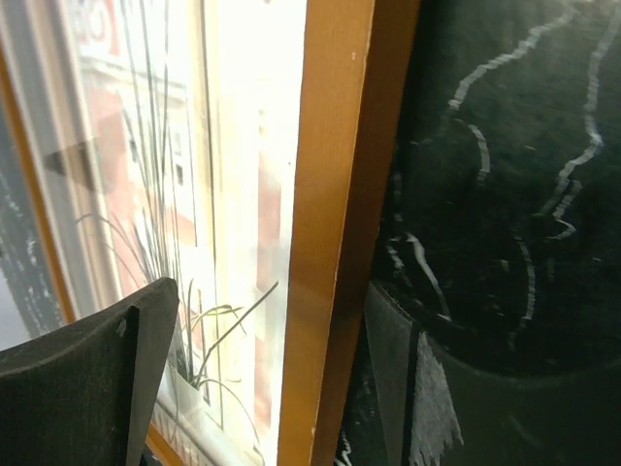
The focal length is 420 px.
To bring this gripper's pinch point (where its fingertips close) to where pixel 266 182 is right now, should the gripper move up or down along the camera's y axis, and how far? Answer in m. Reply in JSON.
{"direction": "up", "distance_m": 0.039}

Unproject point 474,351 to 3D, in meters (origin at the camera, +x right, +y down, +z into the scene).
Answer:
(0.031, 0.023, 0.081)

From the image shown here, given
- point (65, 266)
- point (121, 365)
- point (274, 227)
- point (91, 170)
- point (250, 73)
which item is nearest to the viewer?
point (121, 365)

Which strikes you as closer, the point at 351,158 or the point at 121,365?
the point at 121,365

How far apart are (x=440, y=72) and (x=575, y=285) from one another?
69 millimetres

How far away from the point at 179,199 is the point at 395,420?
0.494 feet

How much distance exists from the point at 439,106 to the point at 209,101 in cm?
9.4

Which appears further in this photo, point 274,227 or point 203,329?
point 203,329

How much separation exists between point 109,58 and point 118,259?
0.463 feet

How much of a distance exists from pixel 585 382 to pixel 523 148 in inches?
3.25

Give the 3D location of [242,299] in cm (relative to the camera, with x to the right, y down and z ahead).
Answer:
(-3.4, 3.3, 20.8)

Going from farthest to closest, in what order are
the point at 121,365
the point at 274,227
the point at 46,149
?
the point at 46,149
the point at 274,227
the point at 121,365

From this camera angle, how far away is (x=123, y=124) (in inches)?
8.76

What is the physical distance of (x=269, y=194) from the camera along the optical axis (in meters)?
0.17

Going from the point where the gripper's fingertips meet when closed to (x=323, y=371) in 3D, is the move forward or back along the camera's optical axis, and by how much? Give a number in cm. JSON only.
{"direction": "forward", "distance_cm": 2.1}

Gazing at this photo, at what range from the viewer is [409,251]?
14.7cm

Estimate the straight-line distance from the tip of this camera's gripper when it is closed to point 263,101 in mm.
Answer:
67

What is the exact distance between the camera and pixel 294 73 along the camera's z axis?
0.14m

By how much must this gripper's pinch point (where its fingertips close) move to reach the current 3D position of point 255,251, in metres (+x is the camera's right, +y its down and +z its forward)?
(-0.009, -0.011, 0.039)

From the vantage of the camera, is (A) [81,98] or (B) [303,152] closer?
(B) [303,152]

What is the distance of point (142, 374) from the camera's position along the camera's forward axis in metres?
0.11

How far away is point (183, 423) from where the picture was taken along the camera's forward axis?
31.2cm

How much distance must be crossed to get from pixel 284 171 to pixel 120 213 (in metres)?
0.15

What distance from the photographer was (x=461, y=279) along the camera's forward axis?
138 mm

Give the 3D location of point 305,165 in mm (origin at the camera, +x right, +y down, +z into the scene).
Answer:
(-2, -22, 138)

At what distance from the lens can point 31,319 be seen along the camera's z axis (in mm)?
655

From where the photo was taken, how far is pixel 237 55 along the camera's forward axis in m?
0.15
